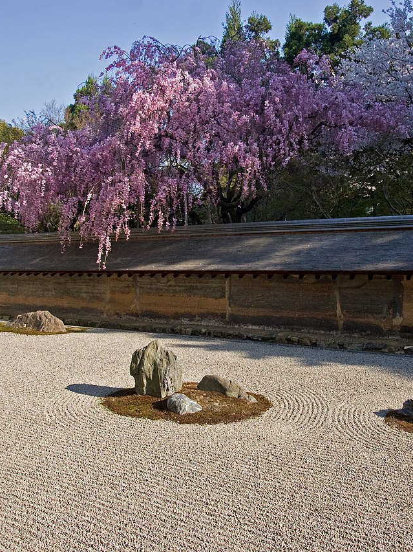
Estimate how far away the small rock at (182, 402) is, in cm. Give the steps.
Opposite edges: (169, 395), (200, 411)
Real size: about 35.5 cm
Apparent size = sqrt((200 - 169)^2 + (411 - 395)^2) = 35 px
Focal length: about 480 px
Depth = focal length * real size / apparent size = 480 * 35.5 / 35 = 486.9 cm
